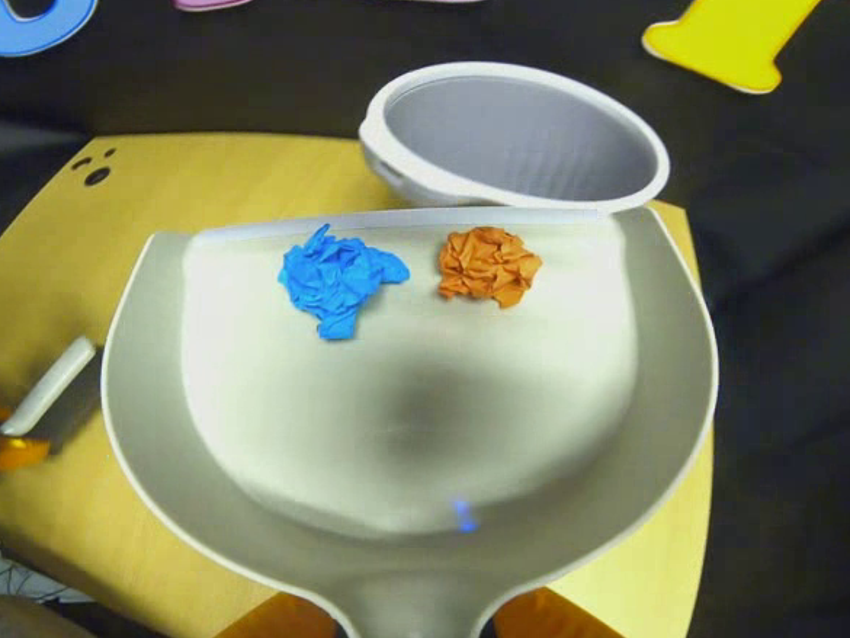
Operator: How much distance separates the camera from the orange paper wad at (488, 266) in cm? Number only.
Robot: 17.0
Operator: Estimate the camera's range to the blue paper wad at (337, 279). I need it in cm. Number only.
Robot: 17.2
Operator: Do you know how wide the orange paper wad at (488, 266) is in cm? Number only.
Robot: 3.9
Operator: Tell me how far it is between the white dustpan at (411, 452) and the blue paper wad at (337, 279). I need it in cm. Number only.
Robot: 7.8
